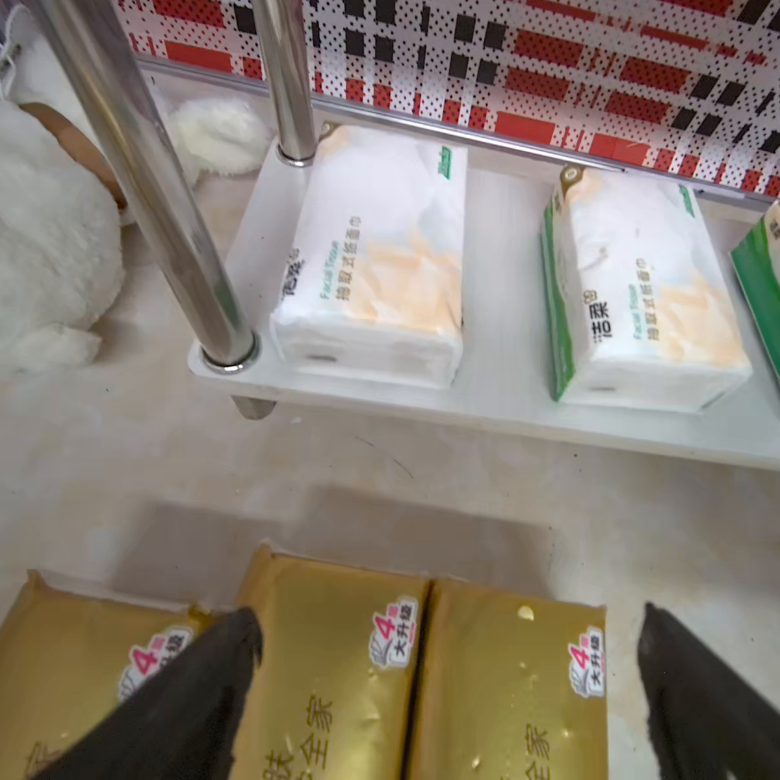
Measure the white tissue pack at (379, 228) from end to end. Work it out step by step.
Actual size: about 13.6 cm
Edge pixels: (361, 377), (391, 133)
Size in pixels = sqrt((391 - 361)^2 + (377 - 133)^2) = 246 px
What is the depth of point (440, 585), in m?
0.206
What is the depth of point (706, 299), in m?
0.232
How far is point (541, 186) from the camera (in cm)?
34.5
